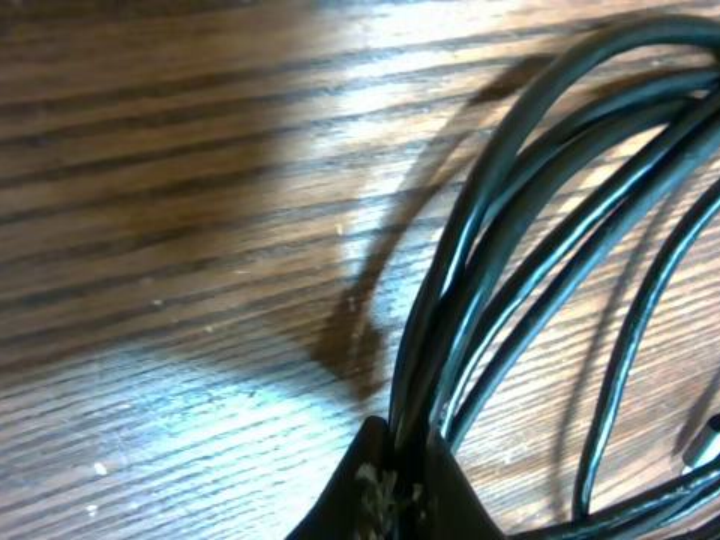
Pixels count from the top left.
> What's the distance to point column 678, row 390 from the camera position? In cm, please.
14.4 centimetres
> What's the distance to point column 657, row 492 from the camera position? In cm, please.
13.8 centimetres
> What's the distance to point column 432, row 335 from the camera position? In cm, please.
8.4 centimetres
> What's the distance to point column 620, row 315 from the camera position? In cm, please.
11.6 centimetres
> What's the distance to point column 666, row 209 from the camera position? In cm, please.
10.2 centimetres
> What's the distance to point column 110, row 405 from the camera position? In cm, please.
8.6 centimetres
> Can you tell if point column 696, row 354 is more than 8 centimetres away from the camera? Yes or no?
yes
